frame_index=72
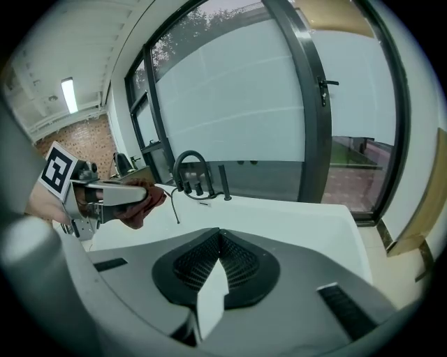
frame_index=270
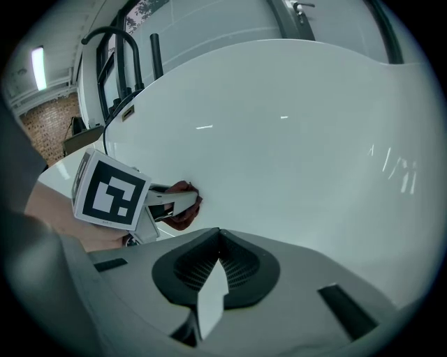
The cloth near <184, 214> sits 8 inches from the camera.
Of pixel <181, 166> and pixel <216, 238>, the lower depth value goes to pixel <216, 238>.
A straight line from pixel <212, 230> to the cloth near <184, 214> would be 5 inches long.
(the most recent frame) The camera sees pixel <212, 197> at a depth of 9 inches.
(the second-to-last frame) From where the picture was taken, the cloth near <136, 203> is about 6 inches away.
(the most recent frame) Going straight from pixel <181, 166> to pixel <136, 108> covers 10 inches.
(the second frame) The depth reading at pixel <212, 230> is 4 inches.
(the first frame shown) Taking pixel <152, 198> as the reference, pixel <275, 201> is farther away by 11 inches.
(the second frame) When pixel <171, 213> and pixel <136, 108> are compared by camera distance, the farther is pixel <136, 108>.
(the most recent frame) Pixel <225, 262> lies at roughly 3 inches from the camera.
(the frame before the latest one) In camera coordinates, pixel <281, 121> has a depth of 26 inches.
